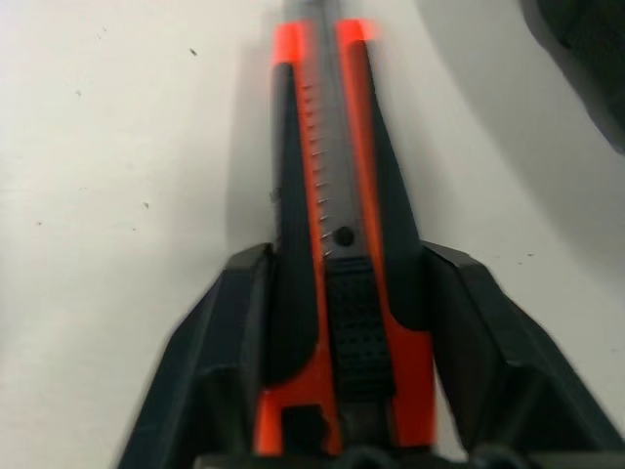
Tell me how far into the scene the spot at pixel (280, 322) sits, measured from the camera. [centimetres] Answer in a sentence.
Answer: The distance from the camera to the spot at pixel (280, 322) comes out to 8.2 centimeters.
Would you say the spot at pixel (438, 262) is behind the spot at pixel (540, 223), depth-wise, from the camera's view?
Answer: No.
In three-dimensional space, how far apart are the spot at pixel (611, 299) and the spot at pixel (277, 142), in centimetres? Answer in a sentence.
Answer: distance from the spot at pixel (611, 299) to the spot at pixel (277, 142) is roughly 9.4 centimeters
